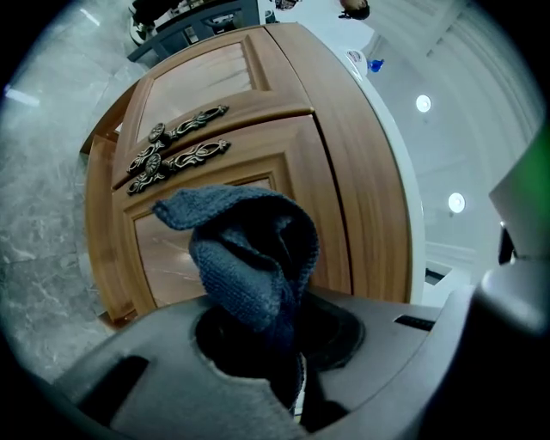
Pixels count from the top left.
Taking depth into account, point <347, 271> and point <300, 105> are 16.0 cm apart.
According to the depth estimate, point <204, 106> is 10.5 cm from the camera.
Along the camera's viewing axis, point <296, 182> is 10.2 cm out.
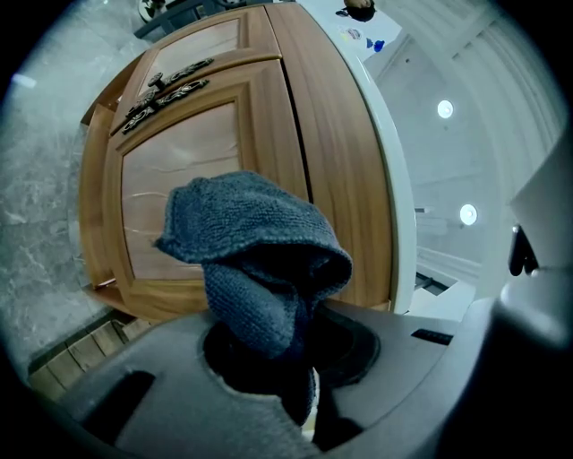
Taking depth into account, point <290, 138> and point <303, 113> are 2.9 cm apart.
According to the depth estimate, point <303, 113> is 9.6 cm from the camera.
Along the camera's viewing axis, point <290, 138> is 9.8 cm out.
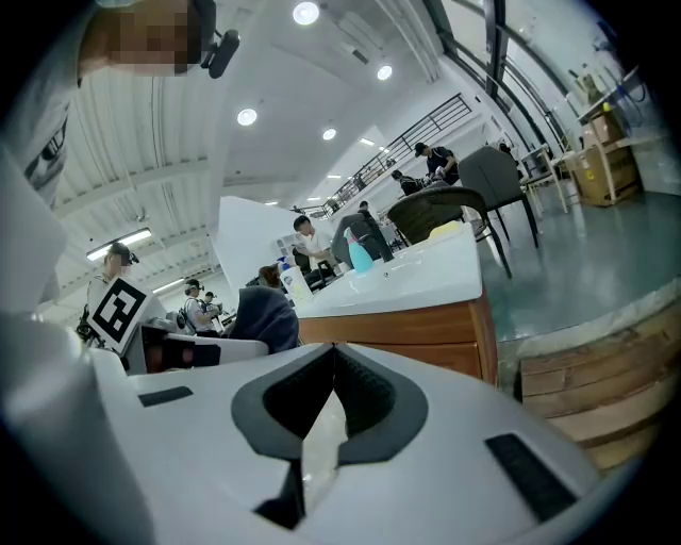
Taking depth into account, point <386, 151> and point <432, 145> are 171.5 cm apart.
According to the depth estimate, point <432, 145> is 404.3 cm from the camera.
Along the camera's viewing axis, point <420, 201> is 64.2 cm out.
